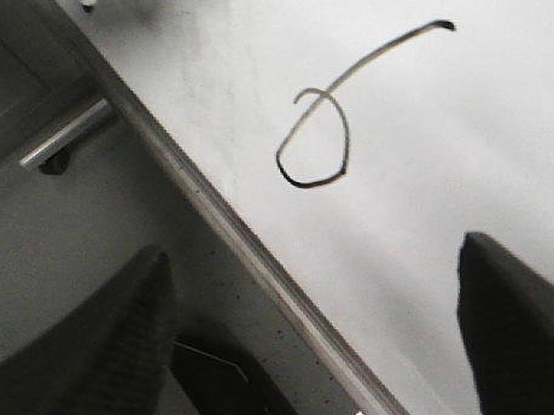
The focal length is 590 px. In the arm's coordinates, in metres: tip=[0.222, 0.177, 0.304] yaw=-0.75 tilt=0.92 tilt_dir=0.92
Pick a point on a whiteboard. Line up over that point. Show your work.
Whiteboard: at (534, 126)
Spot straight below the gripper: (372, 402)
Gap right in the picture ≈ 0.068 m
Gap up in the picture ≈ 0.070 m
Picture right, in the arm's axes = (cos(yaw), sin(yaw)) = (cos(-0.75), sin(-0.75)) = (0.732, -0.682)
Picture up, in the arm's axes = (-sin(yaw), cos(yaw)) = (0.682, 0.732)
Move = gap right * picture right + gap up * picture up = 0.068 * (0.732, -0.682) + 0.070 * (0.682, 0.732) = (0.098, 0.005) m
Goal = tip + move = (0.222, 0.177) + (0.098, 0.005) = (0.320, 0.182) m
Distance to move = sqrt(0.098^2 + 0.005^2) = 0.098 m
Lined up before moving (within 0.02 m)? 0.098 >= 0.02, so no
